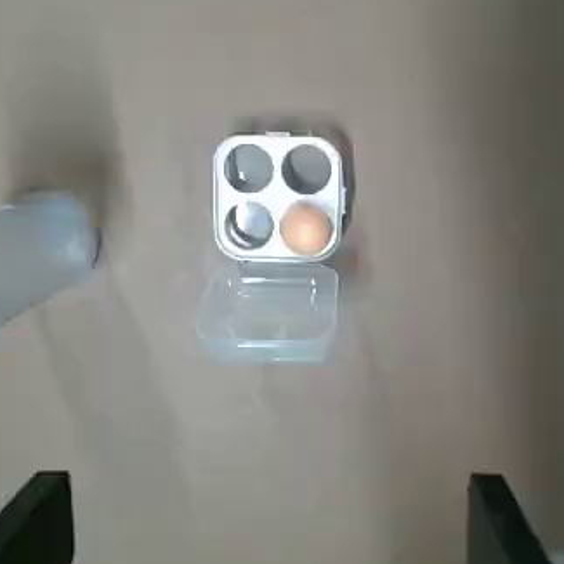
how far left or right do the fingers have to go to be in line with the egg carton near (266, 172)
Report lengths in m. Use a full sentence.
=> I need to move sideways to line up with the egg carton near (266, 172), and the move is 0.035 meters left.
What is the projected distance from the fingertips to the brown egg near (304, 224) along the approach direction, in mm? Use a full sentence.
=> The forward distance from the fingertips along the gripper's axis to the brown egg near (304, 224) is 388 millimeters.
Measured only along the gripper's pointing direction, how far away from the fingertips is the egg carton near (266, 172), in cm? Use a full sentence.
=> Depth-wise, along the approach, the egg carton near (266, 172) lies in front of the fingers by 41.4 centimeters.
